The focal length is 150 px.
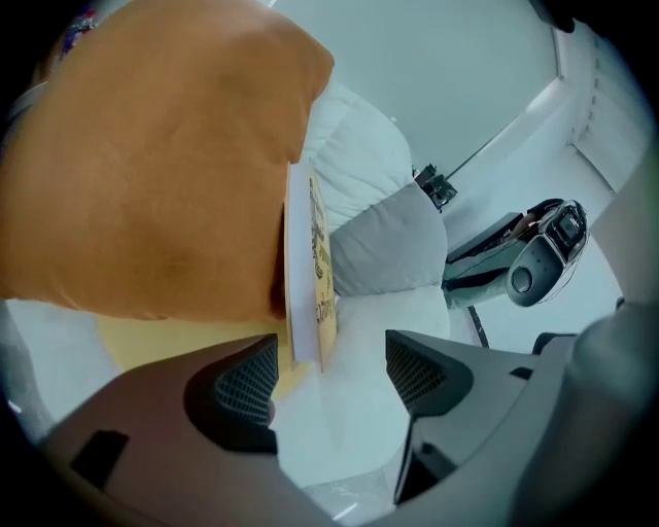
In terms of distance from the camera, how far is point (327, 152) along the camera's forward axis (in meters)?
0.30

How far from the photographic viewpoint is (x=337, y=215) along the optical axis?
34.2 cm

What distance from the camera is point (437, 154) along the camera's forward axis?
96.7cm

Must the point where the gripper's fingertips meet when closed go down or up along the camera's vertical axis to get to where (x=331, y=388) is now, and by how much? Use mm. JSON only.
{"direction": "down", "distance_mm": 135}

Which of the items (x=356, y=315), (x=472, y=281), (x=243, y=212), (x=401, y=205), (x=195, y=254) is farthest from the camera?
(x=472, y=281)

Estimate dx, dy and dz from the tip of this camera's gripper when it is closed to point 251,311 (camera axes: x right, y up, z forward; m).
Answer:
(-0.088, 0.000, 0.034)

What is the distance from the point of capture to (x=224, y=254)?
110 millimetres

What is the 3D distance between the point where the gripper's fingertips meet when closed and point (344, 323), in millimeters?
190

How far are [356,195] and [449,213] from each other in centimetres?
159.7

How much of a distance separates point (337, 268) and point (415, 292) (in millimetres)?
180

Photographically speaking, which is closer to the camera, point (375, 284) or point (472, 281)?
point (375, 284)

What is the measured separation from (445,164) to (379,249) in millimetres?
1420

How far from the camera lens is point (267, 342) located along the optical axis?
0.07m

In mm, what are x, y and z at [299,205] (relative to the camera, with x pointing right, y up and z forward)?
(-35, 60, 166)

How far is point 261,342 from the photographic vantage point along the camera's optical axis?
7.3cm

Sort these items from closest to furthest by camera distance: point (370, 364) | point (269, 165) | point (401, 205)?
point (269, 165), point (370, 364), point (401, 205)

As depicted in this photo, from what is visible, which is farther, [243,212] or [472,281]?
[472,281]

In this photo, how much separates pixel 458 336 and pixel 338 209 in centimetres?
170.4

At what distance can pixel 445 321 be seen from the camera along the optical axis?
0.28m

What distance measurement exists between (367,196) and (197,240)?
32.3 centimetres

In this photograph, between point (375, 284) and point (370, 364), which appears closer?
point (370, 364)

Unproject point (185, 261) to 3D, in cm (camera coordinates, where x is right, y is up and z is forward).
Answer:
(-10.0, -0.2, 8.4)

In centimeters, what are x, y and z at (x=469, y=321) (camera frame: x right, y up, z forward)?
(180.3, -82.0, 156.0)

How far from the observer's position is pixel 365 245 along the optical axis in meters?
0.33

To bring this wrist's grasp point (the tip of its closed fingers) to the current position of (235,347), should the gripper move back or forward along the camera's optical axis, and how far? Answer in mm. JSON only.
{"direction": "back", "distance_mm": 49}

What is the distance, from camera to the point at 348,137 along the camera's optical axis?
0.29 metres

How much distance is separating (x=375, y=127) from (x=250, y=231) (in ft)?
1.23
